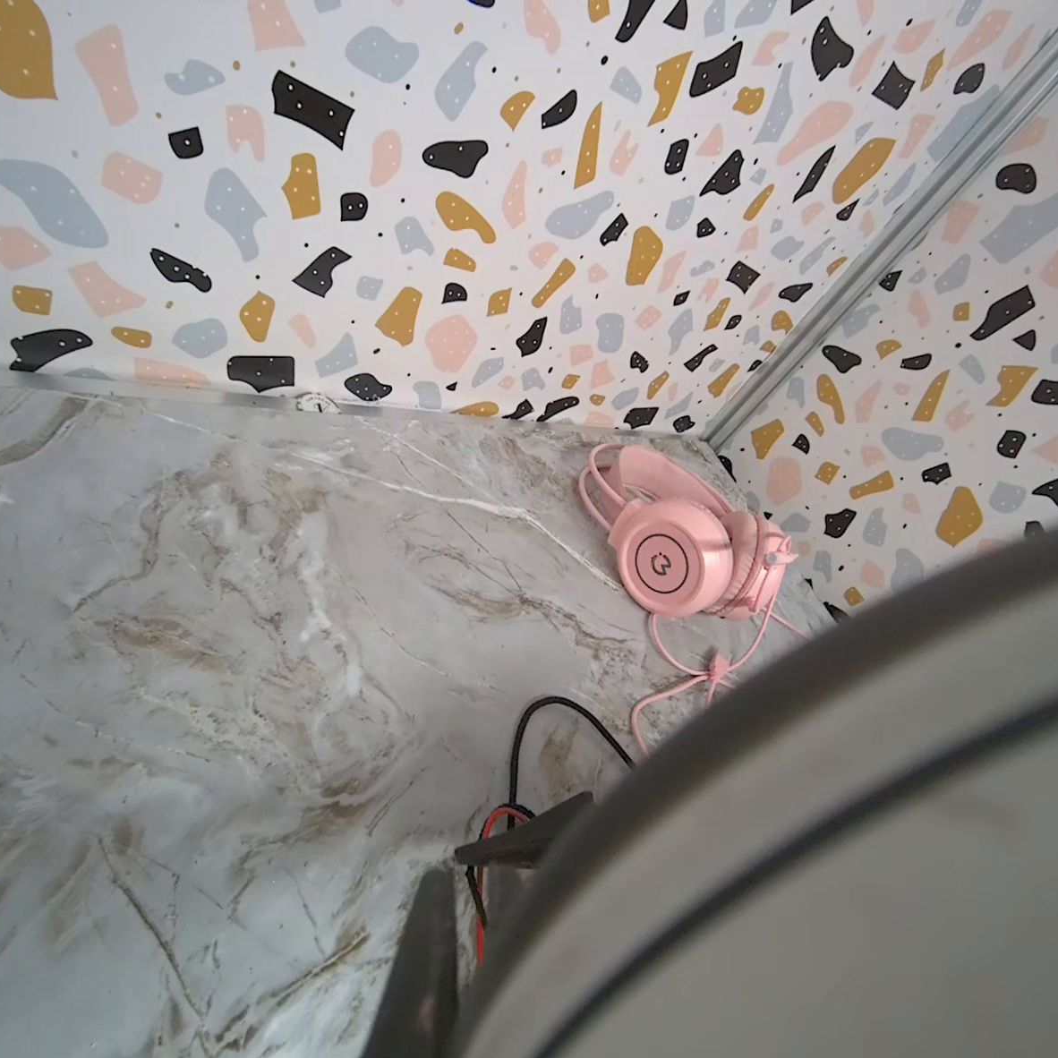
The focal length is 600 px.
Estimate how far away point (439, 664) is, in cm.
43.3
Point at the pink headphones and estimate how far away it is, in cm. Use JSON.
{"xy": [702, 557], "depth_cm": 51.5}
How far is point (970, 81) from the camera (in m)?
0.593
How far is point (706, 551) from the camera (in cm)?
51.5
